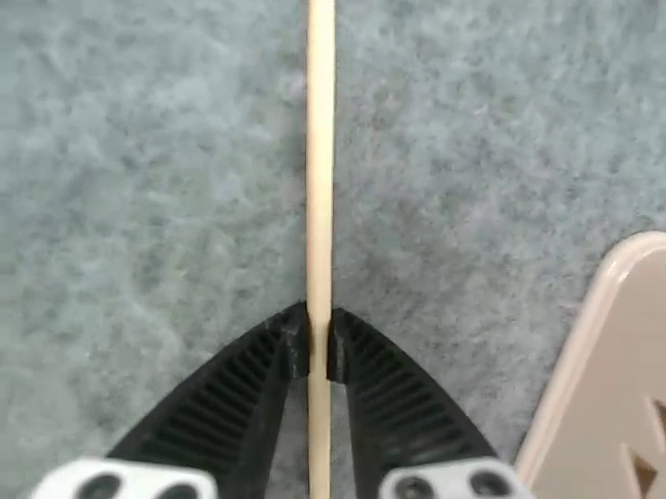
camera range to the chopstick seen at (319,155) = 13.1cm
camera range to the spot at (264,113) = 13.0cm
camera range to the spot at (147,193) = 12.9cm
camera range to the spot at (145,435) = 8.5cm
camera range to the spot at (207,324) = 14.5cm
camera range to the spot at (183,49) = 12.0cm
